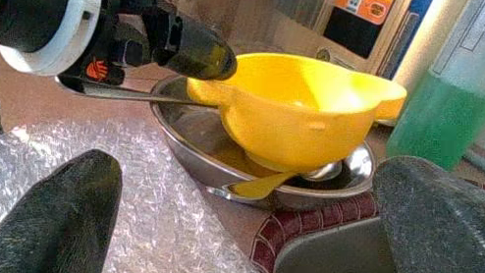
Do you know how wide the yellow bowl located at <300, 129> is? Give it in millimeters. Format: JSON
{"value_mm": 116}
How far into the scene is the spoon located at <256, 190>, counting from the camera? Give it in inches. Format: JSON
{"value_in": 8.4}
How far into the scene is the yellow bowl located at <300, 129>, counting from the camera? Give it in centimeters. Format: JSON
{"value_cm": 22.7}
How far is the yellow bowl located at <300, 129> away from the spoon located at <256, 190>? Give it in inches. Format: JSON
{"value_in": 1.8}
